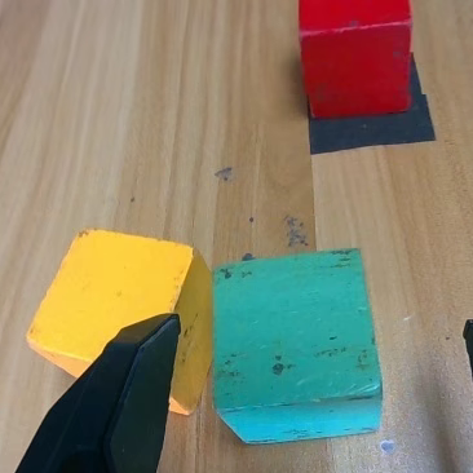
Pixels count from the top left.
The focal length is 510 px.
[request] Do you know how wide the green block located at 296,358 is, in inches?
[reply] 1.6 inches.
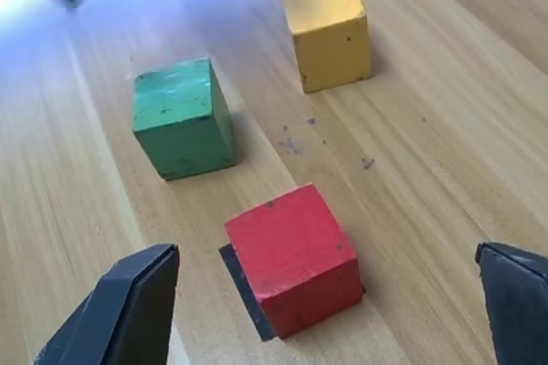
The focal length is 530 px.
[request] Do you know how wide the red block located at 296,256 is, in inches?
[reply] 1.6 inches.
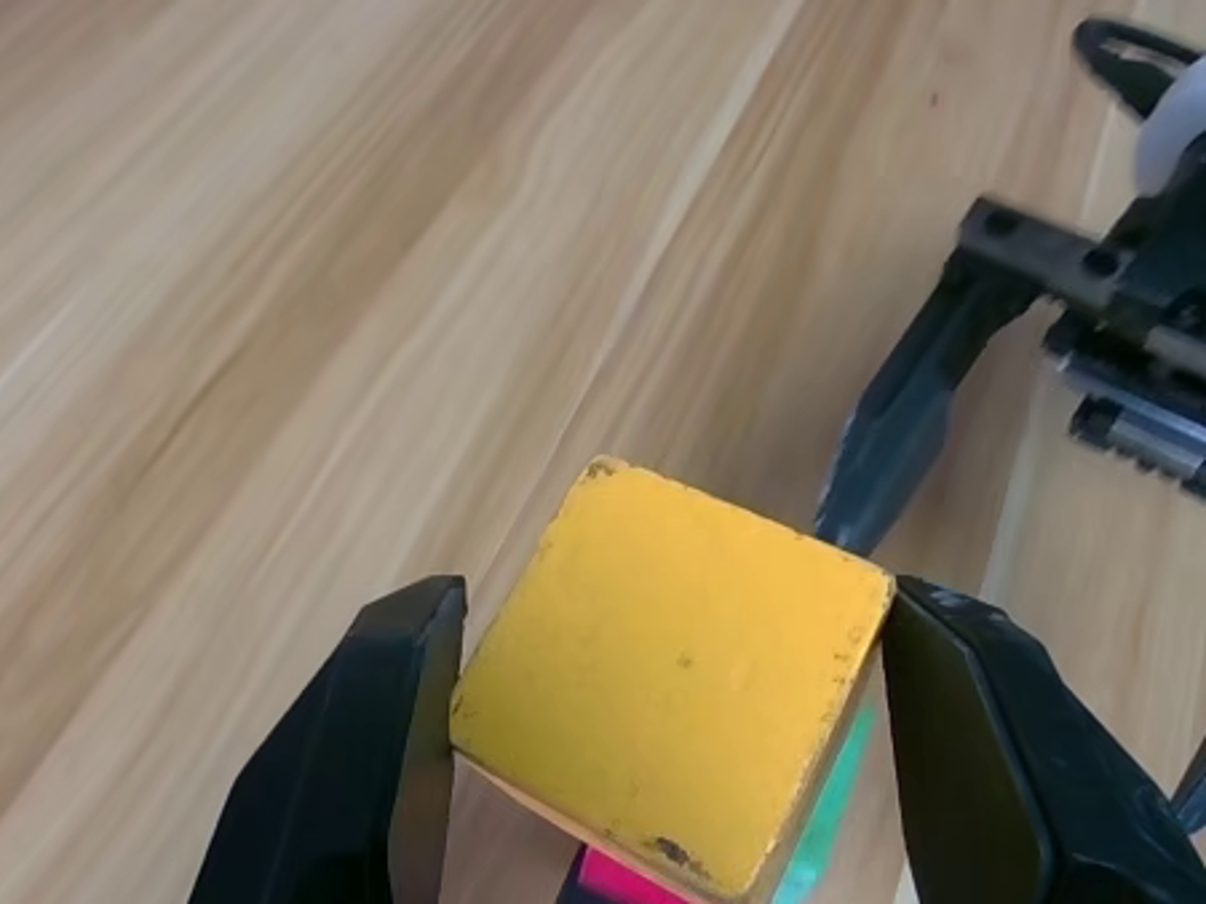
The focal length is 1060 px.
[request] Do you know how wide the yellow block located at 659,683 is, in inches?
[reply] 1.6 inches.
